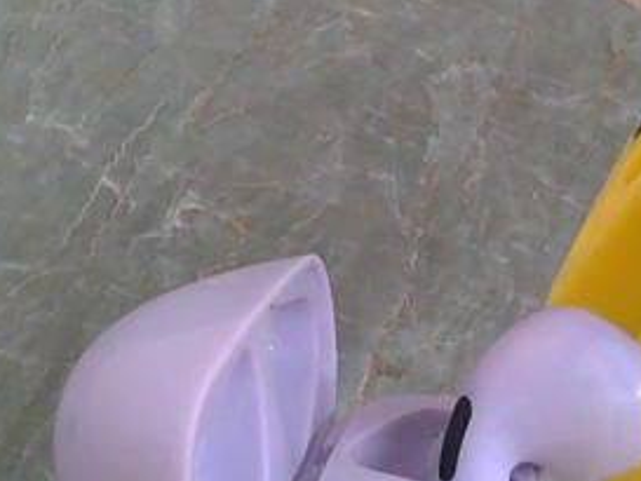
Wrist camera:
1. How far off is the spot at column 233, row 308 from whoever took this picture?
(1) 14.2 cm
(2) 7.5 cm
2
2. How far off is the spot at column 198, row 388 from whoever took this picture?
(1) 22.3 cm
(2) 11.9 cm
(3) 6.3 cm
3
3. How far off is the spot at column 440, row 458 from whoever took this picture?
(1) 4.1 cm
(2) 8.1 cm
2
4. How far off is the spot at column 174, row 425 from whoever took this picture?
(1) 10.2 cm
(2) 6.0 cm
2
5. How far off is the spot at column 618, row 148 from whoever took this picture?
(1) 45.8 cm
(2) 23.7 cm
1
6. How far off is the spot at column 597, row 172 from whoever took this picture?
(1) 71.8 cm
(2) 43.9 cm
2
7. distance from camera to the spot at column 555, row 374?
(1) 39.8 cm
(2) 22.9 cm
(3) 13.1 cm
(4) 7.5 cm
4
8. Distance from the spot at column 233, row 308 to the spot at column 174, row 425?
1.6 cm.
